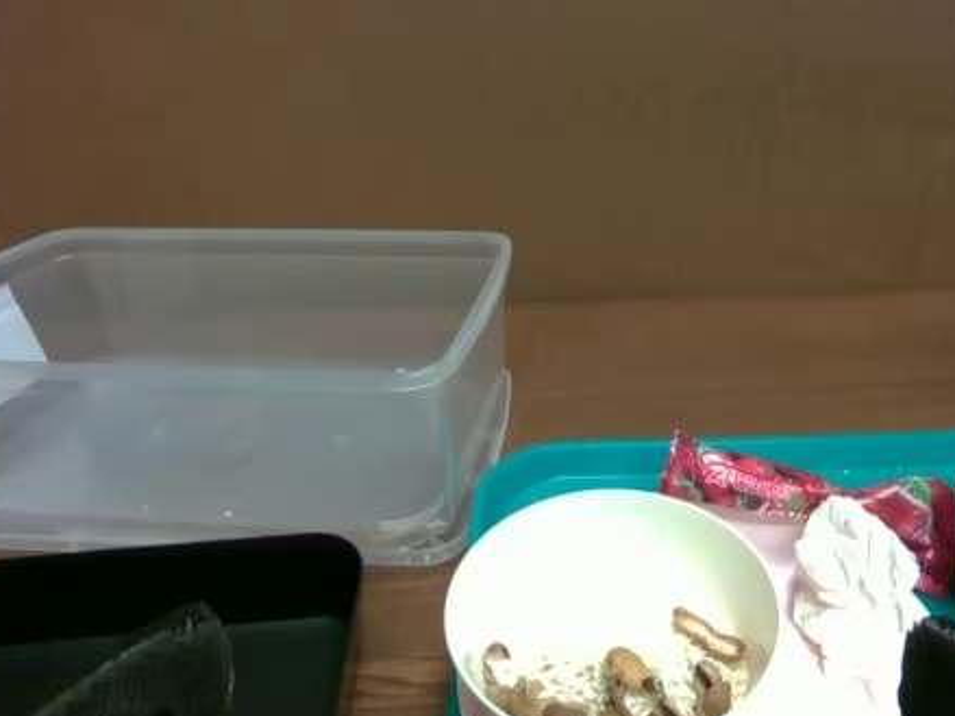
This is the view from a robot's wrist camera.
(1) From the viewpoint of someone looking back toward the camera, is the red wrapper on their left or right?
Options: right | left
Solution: left
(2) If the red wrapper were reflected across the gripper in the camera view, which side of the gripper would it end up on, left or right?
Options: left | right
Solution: left
